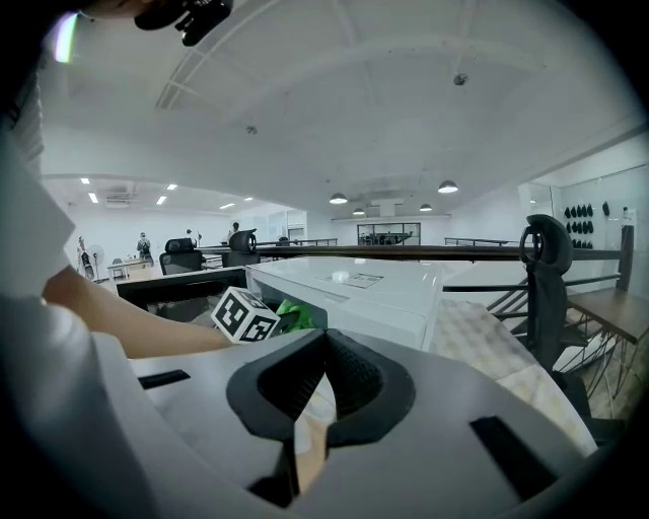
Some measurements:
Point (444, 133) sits 2227 millimeters from the camera.
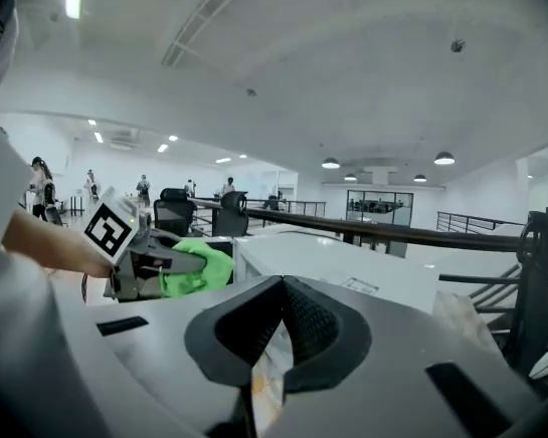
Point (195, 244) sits 262 millimeters from the camera.
